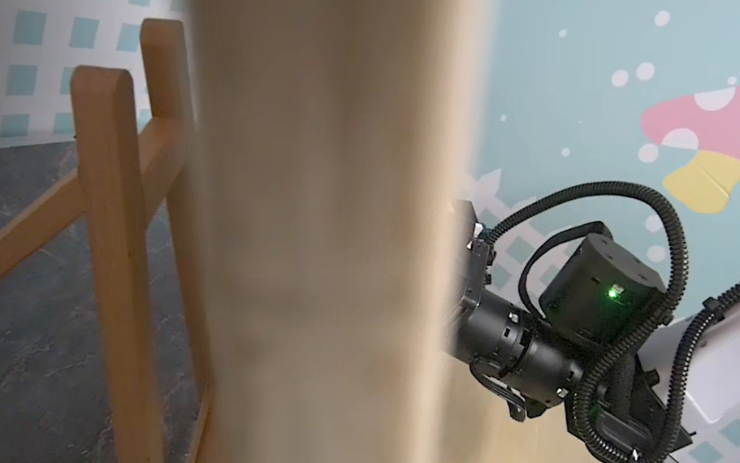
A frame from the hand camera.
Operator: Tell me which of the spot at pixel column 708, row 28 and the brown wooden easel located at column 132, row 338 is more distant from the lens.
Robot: the spot at pixel column 708, row 28
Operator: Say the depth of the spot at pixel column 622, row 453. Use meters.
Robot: 0.388 m
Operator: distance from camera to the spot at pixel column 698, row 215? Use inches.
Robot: 27.0 in
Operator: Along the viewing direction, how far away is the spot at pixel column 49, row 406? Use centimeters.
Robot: 32.9 cm
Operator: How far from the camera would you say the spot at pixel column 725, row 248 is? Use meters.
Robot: 0.680 m
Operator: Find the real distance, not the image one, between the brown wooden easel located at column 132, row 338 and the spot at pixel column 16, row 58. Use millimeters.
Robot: 447 mm
